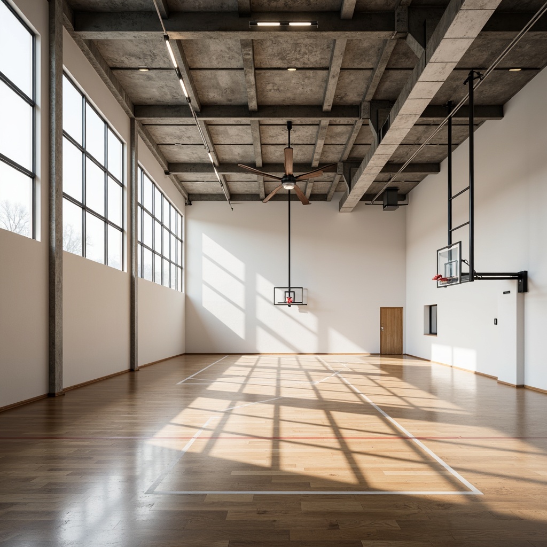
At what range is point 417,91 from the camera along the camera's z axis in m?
8.63

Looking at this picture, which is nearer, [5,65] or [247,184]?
[5,65]

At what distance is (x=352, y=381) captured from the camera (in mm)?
10258

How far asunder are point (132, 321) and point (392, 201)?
10.4 meters

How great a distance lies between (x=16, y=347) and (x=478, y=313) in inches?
404

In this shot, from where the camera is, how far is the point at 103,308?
10078mm

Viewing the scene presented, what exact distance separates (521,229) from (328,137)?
19.1 ft

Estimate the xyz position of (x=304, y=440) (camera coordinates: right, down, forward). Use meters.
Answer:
(0.33, 1.81, 5.20)

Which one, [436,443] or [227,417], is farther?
[227,417]

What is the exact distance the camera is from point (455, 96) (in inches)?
421

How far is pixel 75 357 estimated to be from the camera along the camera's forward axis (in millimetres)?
8734

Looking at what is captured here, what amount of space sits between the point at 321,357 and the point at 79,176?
10961 mm

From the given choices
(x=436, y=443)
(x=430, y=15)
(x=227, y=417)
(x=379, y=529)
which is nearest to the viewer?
(x=379, y=529)

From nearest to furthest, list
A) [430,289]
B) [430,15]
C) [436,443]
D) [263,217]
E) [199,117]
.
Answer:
1. [436,443]
2. [430,15]
3. [199,117]
4. [430,289]
5. [263,217]

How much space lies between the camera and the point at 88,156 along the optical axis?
31.3 feet

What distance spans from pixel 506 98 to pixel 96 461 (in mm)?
10671

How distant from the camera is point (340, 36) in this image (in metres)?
8.03

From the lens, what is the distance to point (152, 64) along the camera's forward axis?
31.9 feet

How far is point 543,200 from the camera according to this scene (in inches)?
356

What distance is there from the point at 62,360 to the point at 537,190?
9270 mm

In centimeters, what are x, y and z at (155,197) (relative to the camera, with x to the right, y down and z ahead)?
(-369, -236, 1495)

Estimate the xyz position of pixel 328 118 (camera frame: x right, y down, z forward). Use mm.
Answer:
(1322, -3698, 11461)

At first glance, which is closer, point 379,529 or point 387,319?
point 379,529
